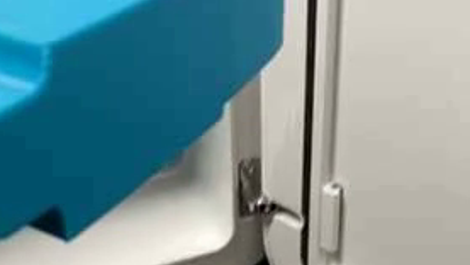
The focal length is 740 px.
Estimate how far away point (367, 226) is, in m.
0.329
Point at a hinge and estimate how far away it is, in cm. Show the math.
Pixel: (251, 199)
Edges: (250, 158), (258, 215)
Size in pixels = √((258 - 250)² + (215 - 158)²) = 58 px
Physical size ≈ 2.8 cm
Depth = focal length · physical size / size in pixels = 740 · 2.8 / 58 = 35.7 cm
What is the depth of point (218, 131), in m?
0.383
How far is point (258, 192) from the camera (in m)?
0.372
